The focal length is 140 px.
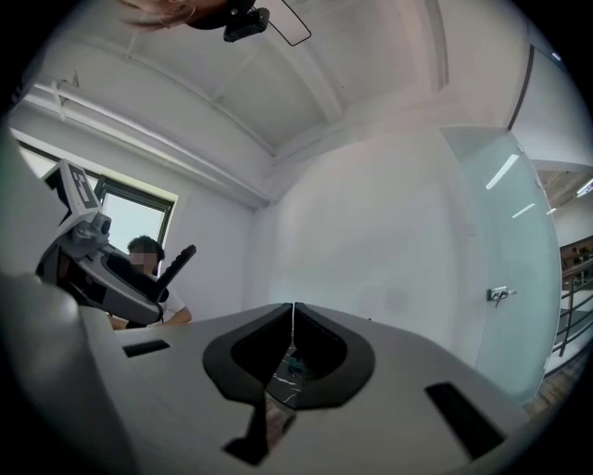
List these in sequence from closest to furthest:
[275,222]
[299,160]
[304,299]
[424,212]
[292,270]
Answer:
[424,212], [304,299], [292,270], [275,222], [299,160]

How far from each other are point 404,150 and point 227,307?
8.455 feet

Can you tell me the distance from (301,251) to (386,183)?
0.99 metres

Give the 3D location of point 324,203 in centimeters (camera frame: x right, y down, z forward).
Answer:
(26.5, -31.5, 133.4)

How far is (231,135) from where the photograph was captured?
5.902ft

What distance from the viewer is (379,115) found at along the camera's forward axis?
4.071ft

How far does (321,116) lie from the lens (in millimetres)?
1793

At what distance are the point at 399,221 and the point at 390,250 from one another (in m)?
0.23

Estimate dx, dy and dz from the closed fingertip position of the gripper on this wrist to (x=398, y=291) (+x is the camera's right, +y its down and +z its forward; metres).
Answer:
(0.702, 0.331, 0.695)

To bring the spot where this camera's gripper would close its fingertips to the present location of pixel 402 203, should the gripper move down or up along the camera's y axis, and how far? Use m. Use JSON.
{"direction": "up", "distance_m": 0.299}

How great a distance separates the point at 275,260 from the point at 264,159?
1.83 m

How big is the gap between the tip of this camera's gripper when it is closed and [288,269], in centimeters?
133.9

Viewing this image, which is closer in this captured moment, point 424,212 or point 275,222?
point 424,212

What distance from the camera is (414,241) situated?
31.98 inches

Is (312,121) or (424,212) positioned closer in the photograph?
(424,212)

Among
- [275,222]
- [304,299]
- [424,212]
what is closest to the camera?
[424,212]

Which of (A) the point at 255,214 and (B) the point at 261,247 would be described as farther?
(A) the point at 255,214

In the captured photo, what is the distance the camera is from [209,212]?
5.109 feet

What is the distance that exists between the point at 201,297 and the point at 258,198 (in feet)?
4.66

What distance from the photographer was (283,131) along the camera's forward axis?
2.10 m

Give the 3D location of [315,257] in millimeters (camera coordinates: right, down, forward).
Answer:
(162, 197, 1259)

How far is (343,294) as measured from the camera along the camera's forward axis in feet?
3.38

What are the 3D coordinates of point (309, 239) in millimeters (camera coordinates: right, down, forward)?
(109, 38, 1346)

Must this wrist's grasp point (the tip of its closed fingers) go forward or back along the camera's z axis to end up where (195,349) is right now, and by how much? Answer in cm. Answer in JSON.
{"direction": "back", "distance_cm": 6.8}

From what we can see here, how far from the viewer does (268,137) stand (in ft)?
7.27

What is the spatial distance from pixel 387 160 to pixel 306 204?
90.3cm

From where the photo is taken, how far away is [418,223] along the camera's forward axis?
81.6 centimetres
